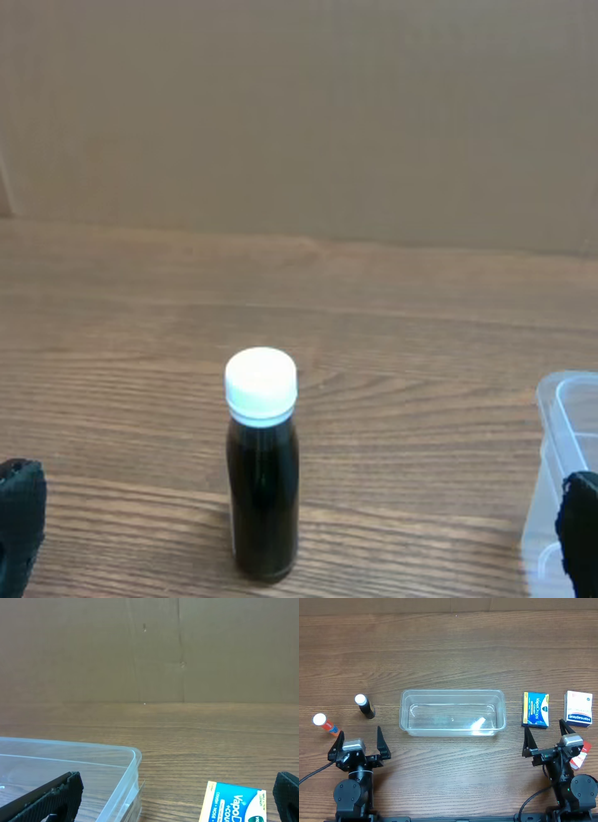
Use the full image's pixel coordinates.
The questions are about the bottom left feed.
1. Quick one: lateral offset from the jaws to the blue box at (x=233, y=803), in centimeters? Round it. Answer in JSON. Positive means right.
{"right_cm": 8}
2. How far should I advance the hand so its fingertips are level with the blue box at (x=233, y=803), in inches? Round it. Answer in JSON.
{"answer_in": 5}
